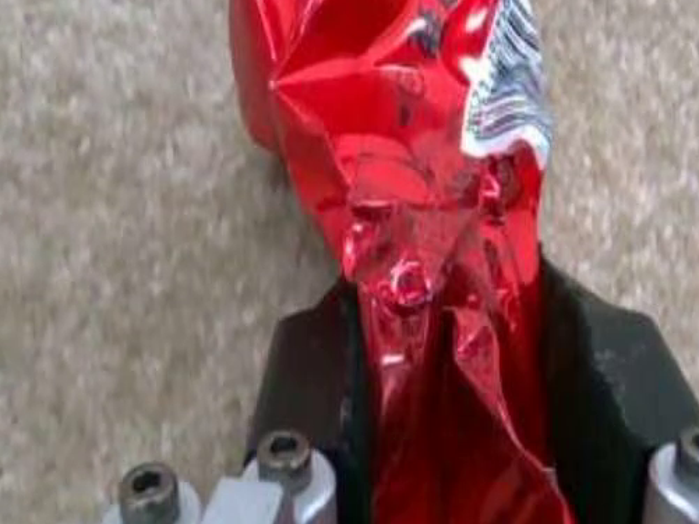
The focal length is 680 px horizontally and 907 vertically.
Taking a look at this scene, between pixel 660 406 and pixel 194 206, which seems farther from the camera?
pixel 194 206

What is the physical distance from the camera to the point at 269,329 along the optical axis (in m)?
0.14

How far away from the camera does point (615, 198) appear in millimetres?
174

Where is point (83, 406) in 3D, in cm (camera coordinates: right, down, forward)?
(-4.8, 2.0, 12.5)

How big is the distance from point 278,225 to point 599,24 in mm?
108

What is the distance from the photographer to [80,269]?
0.436ft

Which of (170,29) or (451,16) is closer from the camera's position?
(451,16)

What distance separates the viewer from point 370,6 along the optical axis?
11.6 centimetres

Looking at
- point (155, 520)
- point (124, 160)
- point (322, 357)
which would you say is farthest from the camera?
point (124, 160)

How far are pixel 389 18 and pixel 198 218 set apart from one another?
0.171 ft

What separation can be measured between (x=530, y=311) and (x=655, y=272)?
69 mm

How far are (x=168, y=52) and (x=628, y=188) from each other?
117 millimetres

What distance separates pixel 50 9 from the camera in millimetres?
150

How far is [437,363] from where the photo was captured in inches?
4.40

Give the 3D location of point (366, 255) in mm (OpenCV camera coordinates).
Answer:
(3, -1, 112)

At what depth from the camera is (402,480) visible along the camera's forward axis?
4.31 inches

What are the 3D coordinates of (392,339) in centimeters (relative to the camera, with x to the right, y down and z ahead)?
(0.7, 1.0, 11.1)

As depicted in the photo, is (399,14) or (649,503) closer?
(649,503)

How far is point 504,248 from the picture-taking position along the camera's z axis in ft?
0.38

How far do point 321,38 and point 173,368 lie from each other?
0.06 m

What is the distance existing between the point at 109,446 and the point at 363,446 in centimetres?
5.3

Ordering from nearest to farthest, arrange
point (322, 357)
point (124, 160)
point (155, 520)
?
1. point (155, 520)
2. point (322, 357)
3. point (124, 160)

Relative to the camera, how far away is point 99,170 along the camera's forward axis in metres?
0.14
